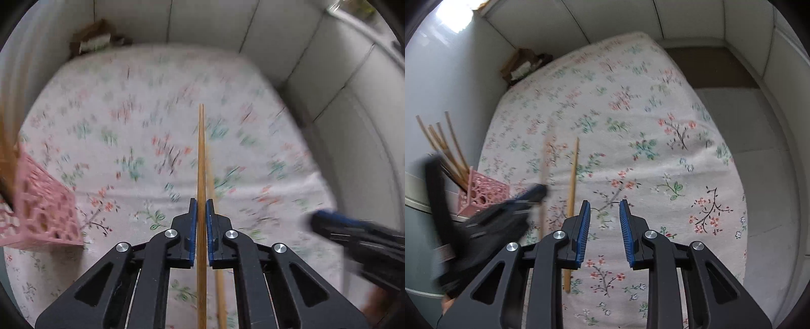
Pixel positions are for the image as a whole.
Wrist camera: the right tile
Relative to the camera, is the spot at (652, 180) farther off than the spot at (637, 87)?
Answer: No
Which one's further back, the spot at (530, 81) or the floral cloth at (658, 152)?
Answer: The spot at (530, 81)
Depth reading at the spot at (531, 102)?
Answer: 35.7 cm
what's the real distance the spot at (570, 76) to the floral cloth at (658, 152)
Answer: 28.8 cm
